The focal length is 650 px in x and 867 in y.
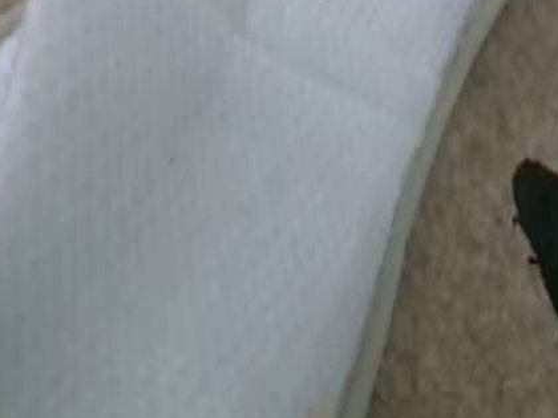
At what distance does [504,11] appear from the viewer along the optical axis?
0.702 ft

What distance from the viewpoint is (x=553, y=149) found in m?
0.197

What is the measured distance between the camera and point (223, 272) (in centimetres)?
13.4

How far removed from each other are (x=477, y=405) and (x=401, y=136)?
53mm

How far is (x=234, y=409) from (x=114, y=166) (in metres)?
0.043

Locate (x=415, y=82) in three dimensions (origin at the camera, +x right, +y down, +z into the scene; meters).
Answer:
(0.036, -0.026, 0.180)

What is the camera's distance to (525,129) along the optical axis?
0.197 meters

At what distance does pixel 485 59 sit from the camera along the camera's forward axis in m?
0.204

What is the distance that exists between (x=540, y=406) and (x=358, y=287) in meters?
0.052

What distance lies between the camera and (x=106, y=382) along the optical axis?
116 millimetres

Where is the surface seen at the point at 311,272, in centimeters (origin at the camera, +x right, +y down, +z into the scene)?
(0.7, 1.1, 14.7)

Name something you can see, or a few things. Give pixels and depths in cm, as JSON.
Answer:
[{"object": "slipper", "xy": [202, 243], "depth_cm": 13.1}]

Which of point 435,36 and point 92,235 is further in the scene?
point 435,36

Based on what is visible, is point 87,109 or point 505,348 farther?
point 505,348

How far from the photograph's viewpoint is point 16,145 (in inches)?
4.62

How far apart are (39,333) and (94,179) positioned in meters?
0.024

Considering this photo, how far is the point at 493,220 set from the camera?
7.17 inches
